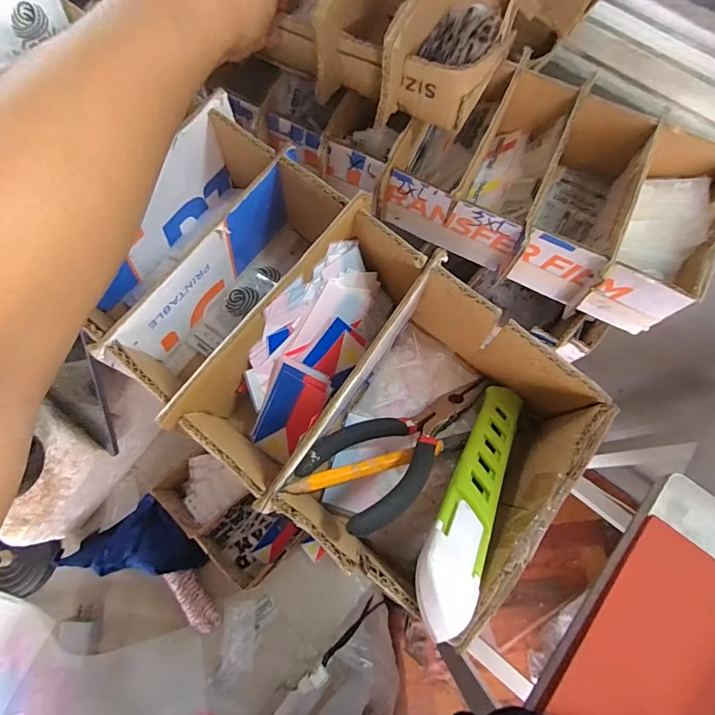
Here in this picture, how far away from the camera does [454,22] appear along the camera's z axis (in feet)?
1.115

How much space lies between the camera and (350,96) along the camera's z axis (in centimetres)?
38.1

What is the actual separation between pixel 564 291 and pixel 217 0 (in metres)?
0.343

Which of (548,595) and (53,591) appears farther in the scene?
(548,595)

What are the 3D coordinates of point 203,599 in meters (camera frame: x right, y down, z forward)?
(-0.194, 0.305, 0.529)

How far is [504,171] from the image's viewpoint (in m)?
0.405

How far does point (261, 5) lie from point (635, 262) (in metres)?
0.363

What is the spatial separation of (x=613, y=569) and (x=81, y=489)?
24.69 inches

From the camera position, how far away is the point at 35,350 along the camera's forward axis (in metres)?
0.176

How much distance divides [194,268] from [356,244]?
0.332ft

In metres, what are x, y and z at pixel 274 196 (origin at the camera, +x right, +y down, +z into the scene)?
(-0.057, -0.109, 0.286)

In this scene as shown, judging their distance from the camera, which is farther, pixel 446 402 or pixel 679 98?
pixel 679 98

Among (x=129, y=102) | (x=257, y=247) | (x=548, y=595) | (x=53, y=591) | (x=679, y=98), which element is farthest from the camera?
(x=548, y=595)

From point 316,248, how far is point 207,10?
143 millimetres

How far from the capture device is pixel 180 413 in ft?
0.707

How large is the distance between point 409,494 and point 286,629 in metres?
0.432

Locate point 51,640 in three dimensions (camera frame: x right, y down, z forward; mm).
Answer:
(-376, 347, 514)

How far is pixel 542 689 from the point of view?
42.4 centimetres

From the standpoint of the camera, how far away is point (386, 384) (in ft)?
0.951

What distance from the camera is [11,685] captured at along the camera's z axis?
0.506 meters

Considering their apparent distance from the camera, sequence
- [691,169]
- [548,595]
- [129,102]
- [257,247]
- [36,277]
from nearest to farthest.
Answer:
[36,277]
[129,102]
[257,247]
[691,169]
[548,595]

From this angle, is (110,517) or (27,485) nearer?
(27,485)

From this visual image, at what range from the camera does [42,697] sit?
49.3 cm
